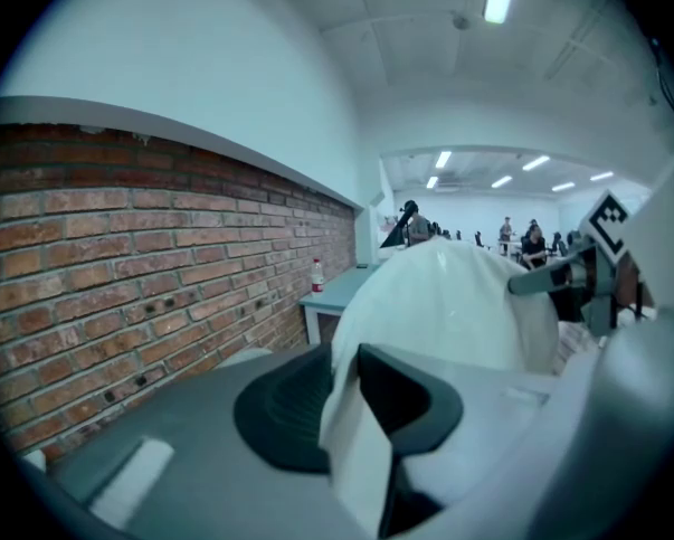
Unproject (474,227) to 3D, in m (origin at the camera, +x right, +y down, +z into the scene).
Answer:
(4.360, -1.312, 4.351)

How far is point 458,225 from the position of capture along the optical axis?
4.57m

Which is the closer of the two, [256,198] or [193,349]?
[193,349]

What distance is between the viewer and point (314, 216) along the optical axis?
1114 mm

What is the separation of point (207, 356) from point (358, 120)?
104.69 inches

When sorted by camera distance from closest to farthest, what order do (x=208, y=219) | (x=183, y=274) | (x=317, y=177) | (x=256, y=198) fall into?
(x=183, y=274), (x=208, y=219), (x=256, y=198), (x=317, y=177)

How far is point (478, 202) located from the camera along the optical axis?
415.6 centimetres

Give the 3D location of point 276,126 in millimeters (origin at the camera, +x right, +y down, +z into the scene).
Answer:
(-250, -582, 535)

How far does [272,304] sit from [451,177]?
6113 mm

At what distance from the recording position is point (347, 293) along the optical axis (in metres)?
1.05

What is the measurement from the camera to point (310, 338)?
103.0 centimetres

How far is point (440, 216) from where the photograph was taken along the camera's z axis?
4756 mm

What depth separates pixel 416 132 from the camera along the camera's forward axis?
60.09 inches

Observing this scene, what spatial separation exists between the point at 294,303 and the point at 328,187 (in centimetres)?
74.5

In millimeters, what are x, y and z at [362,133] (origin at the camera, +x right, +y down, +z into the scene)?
(323, -1729, 1753)

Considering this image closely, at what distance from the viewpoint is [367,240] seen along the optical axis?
1983 mm

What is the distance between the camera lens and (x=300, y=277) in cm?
98.0

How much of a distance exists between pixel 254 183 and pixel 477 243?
5962mm

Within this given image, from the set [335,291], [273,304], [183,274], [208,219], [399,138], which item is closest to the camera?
[183,274]

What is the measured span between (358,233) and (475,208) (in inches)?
194.59

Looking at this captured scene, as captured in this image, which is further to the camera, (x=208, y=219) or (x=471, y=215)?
(x=471, y=215)

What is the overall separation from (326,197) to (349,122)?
961 millimetres

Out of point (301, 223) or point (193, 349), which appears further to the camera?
point (301, 223)
